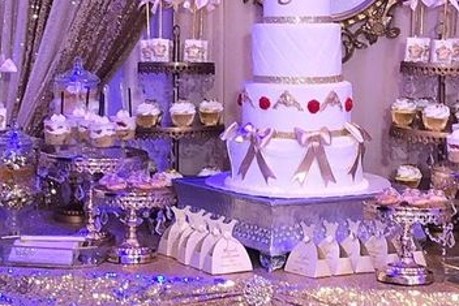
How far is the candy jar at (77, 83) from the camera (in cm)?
337.5
